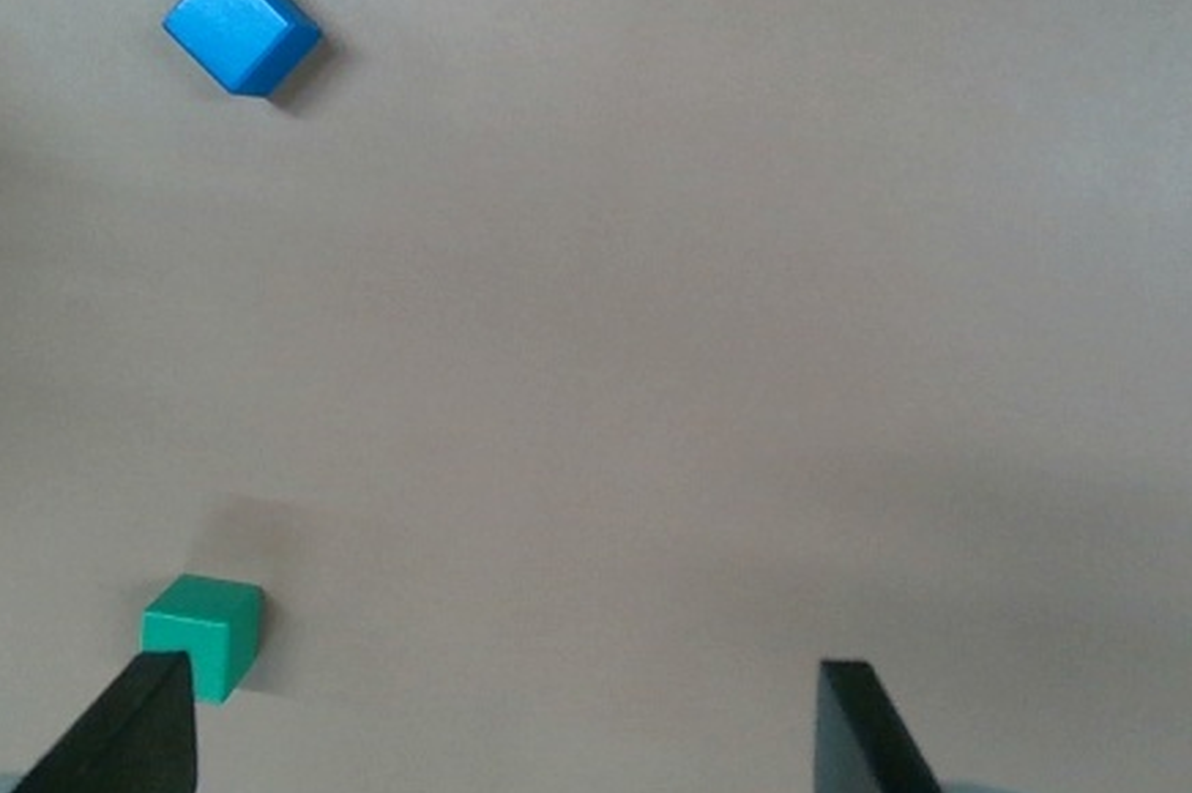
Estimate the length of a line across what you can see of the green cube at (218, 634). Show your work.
Real size ~ 6.5 cm
Edge pixels: (165, 589), (253, 664)
Size in the image = sqrt((253 - 165)**2 + (664 - 589)**2) = 116 px
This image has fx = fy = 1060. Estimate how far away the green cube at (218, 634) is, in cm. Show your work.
Distance from the camera = focal length * real size / size in the image = 1060 * 6.5 / 116 = 59.4 cm
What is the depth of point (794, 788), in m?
0.62
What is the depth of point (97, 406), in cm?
60.7
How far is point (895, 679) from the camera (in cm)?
61.0
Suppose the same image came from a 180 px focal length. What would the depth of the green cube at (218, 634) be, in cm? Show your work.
Distance from the camera = focal length * real size / size in the image = 180 * 6.5 / 116 = 10.1 cm
